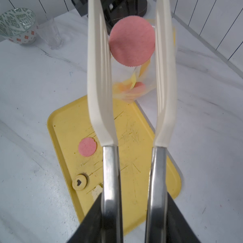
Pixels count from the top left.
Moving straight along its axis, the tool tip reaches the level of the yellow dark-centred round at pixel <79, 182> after 144 millimeters.
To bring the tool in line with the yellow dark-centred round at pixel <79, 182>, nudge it left.
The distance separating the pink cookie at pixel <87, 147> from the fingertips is 254 millimeters.
